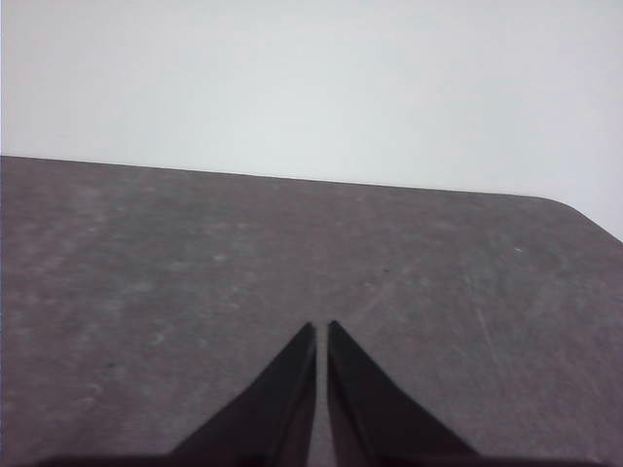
Operator: What depth would a depth sensor at the camera report for the point at x=32, y=194? [millimetres]
Robot: 575mm
Operator: What depth would a depth sensor at the camera report for the point at x=432, y=431? [millimetres]
Robot: 72mm
Operator: What depth would a depth sensor at the camera report for the point at x=81, y=224? [millimetres]
Robot: 516mm
Operator: What depth would a depth sensor at the camera report for the point at x=265, y=119? [millimetres]
Robot: 696mm
Operator: What depth would a depth sensor at the camera report for the point at x=291, y=448? [millimetres]
Robot: 84mm
Operator: What depth would a depth sensor at the camera report for the point at x=90, y=348? [millimetres]
Robot: 340mm
Operator: Find the depth of the point at x=180, y=191. [millimetres]
Robot: 643mm
